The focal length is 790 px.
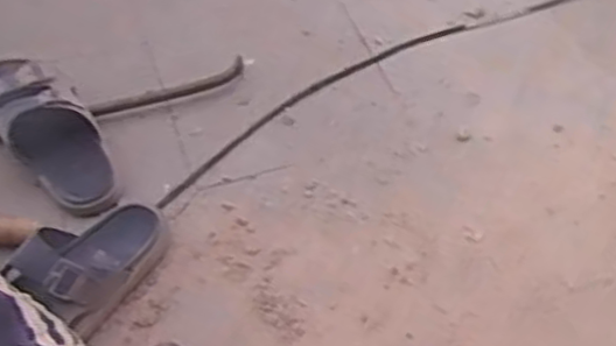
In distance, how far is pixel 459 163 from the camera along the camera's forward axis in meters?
1.038

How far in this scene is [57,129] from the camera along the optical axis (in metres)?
1.009

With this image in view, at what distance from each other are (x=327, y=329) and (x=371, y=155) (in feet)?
0.845

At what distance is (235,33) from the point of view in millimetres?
1220

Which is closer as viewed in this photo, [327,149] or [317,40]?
[327,149]

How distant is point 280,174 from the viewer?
104.3cm

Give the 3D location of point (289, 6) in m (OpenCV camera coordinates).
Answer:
(-0.024, -0.261, 1.256)

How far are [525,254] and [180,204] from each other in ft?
1.403

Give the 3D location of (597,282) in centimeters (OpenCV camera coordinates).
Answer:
(35.1, 13.4, 91.6)

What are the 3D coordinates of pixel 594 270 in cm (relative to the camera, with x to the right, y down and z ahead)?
(35.1, 12.1, 92.9)

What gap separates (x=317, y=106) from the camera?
1116 mm

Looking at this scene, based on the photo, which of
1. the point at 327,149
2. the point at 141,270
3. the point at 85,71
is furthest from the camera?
the point at 85,71

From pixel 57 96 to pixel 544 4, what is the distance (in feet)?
2.446

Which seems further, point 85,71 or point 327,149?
point 85,71

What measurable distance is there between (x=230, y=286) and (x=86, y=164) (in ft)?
0.780

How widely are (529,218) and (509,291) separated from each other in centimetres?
12.2

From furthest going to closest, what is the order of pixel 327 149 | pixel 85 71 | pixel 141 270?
pixel 85 71, pixel 327 149, pixel 141 270

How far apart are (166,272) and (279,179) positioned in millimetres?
189

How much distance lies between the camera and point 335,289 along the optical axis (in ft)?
3.029

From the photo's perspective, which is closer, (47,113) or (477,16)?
(47,113)

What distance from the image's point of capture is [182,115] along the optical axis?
1103 mm

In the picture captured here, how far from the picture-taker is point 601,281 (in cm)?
91.8

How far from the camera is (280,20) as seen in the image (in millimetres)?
1228
